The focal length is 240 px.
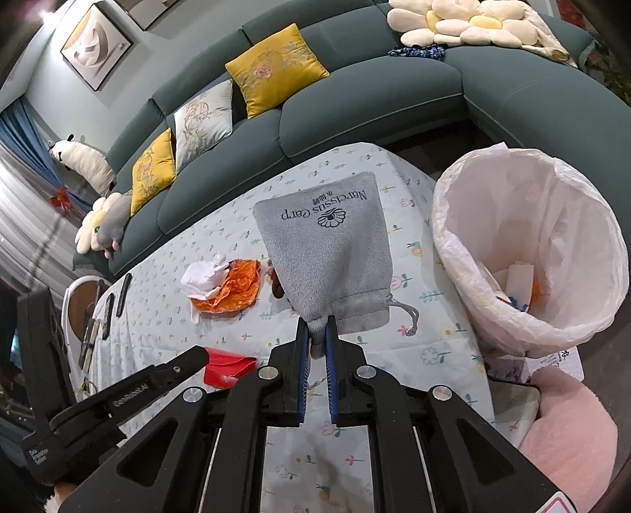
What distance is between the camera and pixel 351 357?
8.9cm

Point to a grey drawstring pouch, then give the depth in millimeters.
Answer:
(331, 252), 115 millimeters

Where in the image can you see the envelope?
(228, 367)

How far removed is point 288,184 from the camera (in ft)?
1.412

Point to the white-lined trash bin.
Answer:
[528, 252]

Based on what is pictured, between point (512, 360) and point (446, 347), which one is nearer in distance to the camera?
point (446, 347)

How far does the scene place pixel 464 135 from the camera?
0.863m

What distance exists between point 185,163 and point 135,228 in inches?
17.97

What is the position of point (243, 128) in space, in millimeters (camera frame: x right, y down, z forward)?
(-319, -593, 912)

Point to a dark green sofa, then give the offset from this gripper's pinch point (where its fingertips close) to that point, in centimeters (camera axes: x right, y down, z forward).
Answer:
[355, 106], offset (12.1, -54.8, 53.3)

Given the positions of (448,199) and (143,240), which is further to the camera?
(143,240)

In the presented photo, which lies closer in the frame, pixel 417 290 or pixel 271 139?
pixel 417 290

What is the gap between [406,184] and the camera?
1.024ft

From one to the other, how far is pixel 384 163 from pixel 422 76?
580mm

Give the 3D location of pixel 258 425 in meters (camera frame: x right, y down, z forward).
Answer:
(-0.016, 0.045, 0.056)

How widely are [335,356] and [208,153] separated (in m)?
1.143

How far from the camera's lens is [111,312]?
60.3cm

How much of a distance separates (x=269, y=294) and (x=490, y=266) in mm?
374

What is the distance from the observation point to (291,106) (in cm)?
82.8

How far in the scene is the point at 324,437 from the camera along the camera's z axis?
0.192 meters

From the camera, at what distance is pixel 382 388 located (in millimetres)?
69
